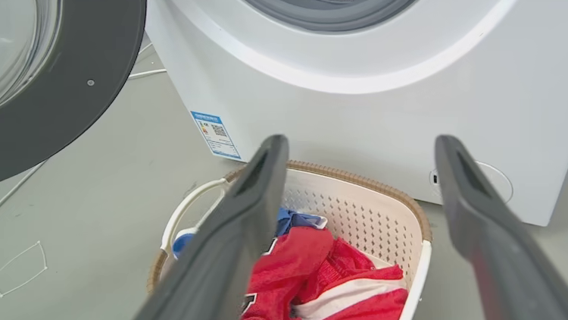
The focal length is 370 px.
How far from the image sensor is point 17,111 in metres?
0.474

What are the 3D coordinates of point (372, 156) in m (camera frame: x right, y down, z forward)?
(0.133, -0.005, 0.555)

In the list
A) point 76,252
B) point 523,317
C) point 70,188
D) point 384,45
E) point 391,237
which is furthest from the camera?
point 70,188

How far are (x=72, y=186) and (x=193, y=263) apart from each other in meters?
0.941

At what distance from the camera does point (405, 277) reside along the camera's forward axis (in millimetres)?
498

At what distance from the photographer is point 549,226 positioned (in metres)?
0.519

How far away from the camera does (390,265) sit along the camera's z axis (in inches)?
21.24

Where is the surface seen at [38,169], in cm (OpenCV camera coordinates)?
(-56.0, 1.8, 97.1)

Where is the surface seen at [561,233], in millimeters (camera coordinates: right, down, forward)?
(415, 115, 507)

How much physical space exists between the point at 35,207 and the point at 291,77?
0.671 metres

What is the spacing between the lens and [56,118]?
50.2 cm

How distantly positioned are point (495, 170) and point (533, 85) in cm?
14.0

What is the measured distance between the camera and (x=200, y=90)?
65.4 cm

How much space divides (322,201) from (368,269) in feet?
0.384

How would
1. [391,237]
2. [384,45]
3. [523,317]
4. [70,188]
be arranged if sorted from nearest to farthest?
[523,317], [384,45], [391,237], [70,188]

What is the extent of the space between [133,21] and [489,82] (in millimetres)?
441

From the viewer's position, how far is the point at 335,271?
50.5cm

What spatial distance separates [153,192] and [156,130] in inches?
8.56

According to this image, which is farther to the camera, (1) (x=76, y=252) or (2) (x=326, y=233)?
(1) (x=76, y=252)

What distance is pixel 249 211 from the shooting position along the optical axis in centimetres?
8.9

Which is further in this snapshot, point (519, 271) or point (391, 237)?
point (391, 237)

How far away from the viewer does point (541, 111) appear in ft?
1.197

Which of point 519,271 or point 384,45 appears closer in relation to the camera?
point 519,271
